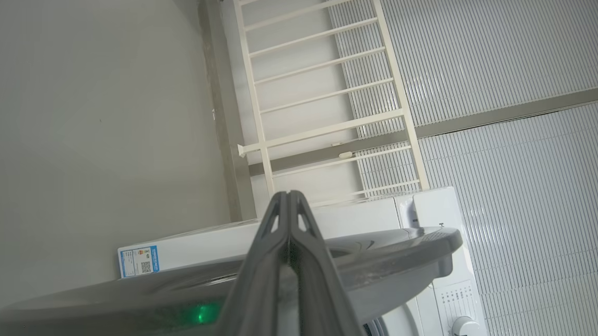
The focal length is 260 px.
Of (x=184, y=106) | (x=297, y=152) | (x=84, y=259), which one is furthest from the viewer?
(x=297, y=152)

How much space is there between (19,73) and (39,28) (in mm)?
146

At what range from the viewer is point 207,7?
1.565m

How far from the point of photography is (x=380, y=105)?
4.800 ft

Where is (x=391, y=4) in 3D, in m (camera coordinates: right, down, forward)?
(0.555, -0.972, 1.543)

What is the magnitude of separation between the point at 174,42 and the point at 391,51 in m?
1.137

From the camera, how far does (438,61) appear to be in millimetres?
1490

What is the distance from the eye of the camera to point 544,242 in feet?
4.470

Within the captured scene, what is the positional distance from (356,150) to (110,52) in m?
1.187

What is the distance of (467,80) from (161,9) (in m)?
1.653

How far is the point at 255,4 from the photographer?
1.621 m

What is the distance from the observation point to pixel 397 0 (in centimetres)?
154.1

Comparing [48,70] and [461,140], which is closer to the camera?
[48,70]

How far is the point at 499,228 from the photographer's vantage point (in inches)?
55.11

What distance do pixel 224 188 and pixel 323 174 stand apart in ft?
1.835

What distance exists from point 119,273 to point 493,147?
1.792 m

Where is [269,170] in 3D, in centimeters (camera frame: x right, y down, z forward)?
(-16.9, 1.8, 145.9)

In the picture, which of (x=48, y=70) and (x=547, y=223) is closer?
(x=48, y=70)

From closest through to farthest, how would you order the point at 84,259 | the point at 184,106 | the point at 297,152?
1. the point at 84,259
2. the point at 184,106
3. the point at 297,152

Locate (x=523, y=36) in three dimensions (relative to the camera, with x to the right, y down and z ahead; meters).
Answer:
(1.276, -0.748, 1.455)

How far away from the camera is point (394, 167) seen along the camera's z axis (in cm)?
144.4

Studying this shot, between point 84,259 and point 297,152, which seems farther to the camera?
point 297,152

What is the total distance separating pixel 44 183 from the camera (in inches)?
19.54
